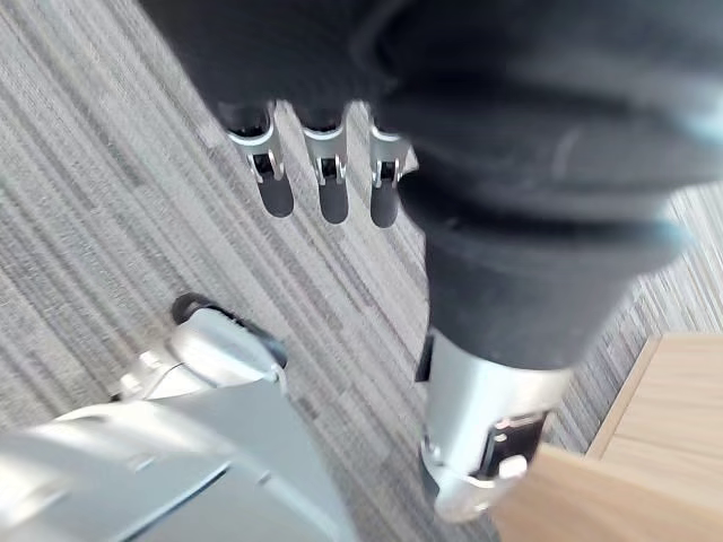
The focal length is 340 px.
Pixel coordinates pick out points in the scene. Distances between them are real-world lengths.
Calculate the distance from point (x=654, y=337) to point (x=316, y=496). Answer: Approx. 1316 millimetres
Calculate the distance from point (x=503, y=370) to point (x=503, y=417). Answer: Approx. 35 millimetres
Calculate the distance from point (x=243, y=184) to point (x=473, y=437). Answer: Approx. 585 millimetres
